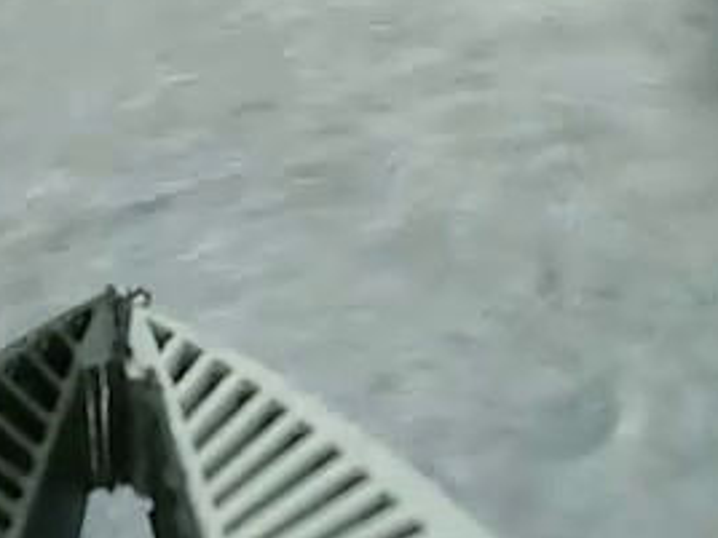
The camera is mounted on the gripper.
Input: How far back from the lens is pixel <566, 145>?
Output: 23.1 centimetres
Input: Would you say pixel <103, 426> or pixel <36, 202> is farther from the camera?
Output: Pixel <36, 202>
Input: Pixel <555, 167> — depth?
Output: 22.9 centimetres
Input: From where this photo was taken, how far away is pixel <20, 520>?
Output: 9.5 centimetres
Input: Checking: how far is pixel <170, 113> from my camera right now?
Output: 24.4 centimetres
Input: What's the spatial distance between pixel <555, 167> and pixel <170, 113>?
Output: 7.7 centimetres
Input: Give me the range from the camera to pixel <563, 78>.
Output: 23.7 centimetres
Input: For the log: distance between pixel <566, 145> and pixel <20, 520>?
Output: 15.7 centimetres
